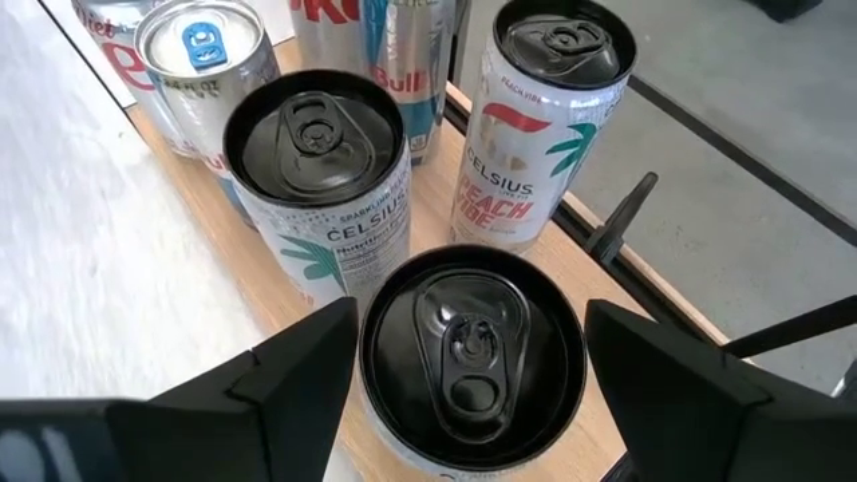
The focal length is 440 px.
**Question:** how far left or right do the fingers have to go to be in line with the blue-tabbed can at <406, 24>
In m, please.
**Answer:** From here, 0.025 m left.

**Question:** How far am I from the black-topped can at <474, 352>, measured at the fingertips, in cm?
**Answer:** Around 1.2 cm to the black-topped can at <474, 352>.

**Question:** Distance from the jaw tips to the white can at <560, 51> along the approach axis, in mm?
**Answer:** 80 mm along the approach axis.

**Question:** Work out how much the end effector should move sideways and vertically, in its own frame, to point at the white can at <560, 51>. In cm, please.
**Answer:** Move 3.6 cm right and 6.6 cm up.

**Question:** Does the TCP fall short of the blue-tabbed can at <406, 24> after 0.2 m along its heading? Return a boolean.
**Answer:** false

